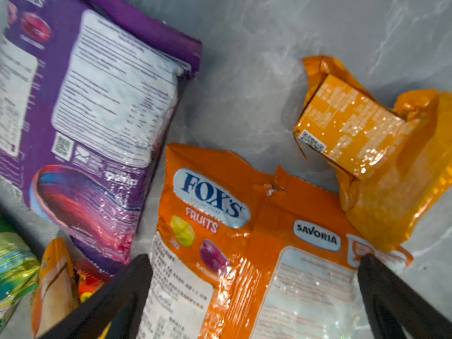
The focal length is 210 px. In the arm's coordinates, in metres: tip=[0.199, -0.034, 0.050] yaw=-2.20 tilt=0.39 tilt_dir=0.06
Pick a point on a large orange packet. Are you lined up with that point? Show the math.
Large orange packet: at (239, 216)
Where the gripper would land: (253, 261)
Gap right in the image ≈ -0.010 m
Gap up in the image ≈ 0.017 m
Image right, in the arm's axes = (cos(yaw), sin(yaw)) = (cos(-2.20), sin(-2.20)) = (-0.589, -0.808)
Image up, in the arm's axes = (-sin(yaw), cos(yaw)) = (0.808, -0.589)
Move = gap right × image right + gap up × image up = -0.010 × (-0.589, -0.808) + 0.017 × (0.808, -0.589) = (0.020, -0.002) m
Target = tip + move = (0.199, -0.034) + (0.020, -0.002) = (0.219, -0.036) m
Length of the move = √(0.020² + (-0.002)²) = 0.02010 m
Lined up (within 0.02 m)? 0.02010 ≥ 0.02, so no
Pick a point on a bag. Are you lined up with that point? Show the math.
Bag: at (94, 64)
Where the gripper would land: (253, 261)
Gap right in the image ≈ -0.087 m
Gap up in the image ≈ 0.085 m
Image right, in the arm's axes = (cos(yaw), sin(yaw)) = (cos(-2.20), sin(-2.20)) = (-0.589, -0.808)
Image up, in the arm's axes = (-sin(yaw), cos(yaw)) = (0.808, -0.589)
Move = gap right × image right + gap up × image up = -0.087 × (-0.589, -0.808) + 0.085 × (0.808, -0.589) = (0.120, 0.020) m
Target = tip + move = (0.199, -0.034) + (0.120, 0.020) = (0.319, -0.014) m
Length of the move = √(0.120² + 0.020²) = 0.122 m
Lined up (within 0.02 m)? 0.122 ≥ 0.02, so no
